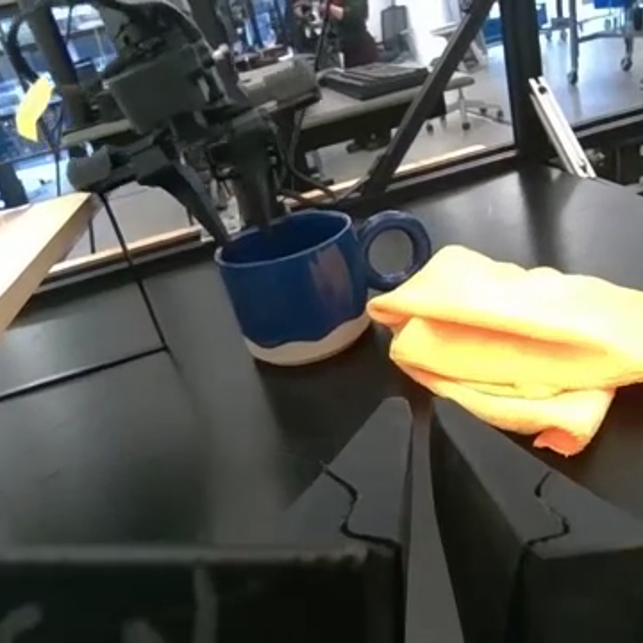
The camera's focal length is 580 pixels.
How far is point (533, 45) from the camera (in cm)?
69.4
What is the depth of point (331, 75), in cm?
134.5
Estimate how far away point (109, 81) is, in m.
0.34
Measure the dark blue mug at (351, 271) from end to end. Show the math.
Physical size ≈ 15.8 cm
Edge pixels: (234, 312), (430, 244)
Size in pixels = √((430 − 234)² + (312 − 244)²) = 207 px
